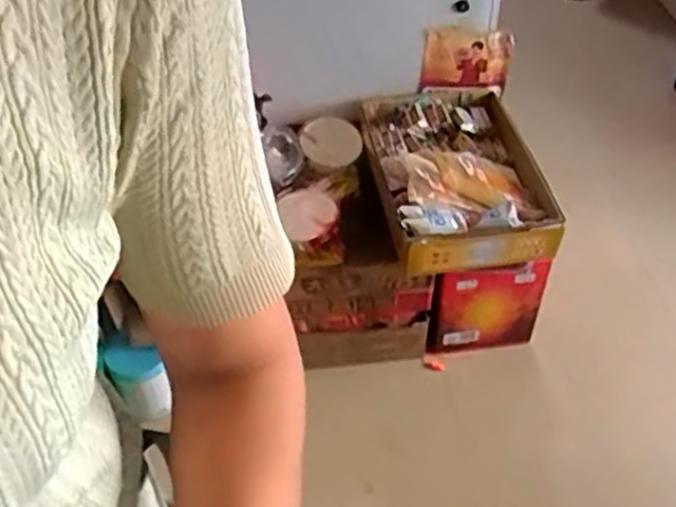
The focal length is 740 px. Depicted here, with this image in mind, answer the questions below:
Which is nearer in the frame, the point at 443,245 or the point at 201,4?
the point at 201,4

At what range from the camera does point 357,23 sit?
1.644 metres

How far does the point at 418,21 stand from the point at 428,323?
2.156 feet

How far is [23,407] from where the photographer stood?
0.232 meters

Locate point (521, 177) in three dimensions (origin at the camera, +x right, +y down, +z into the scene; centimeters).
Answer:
(37.9, -15.8, 151.9)

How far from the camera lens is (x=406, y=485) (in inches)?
59.35

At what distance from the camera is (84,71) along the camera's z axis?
0.231 metres

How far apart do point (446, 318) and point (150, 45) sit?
1462 mm

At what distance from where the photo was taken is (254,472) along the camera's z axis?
0.389m

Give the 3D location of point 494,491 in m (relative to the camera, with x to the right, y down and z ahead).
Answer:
(0.328, 0.499, 1.546)

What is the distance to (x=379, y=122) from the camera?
1605 mm

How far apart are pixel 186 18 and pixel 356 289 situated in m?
1.287

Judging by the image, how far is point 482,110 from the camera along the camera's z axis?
1.607m

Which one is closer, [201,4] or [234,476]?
[201,4]

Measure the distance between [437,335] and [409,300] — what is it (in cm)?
17.9

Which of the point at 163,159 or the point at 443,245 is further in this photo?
the point at 443,245

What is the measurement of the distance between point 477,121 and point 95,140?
1.420 metres

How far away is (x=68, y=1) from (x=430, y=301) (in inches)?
55.59

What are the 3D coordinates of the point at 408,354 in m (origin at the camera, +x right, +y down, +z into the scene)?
(0.164, 0.235, 1.720)

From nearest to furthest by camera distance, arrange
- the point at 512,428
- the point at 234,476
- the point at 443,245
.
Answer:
the point at 234,476, the point at 443,245, the point at 512,428

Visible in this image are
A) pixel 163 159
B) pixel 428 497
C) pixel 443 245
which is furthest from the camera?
pixel 428 497

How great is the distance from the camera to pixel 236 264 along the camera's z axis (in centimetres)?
34.8

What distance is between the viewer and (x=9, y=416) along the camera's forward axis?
228mm
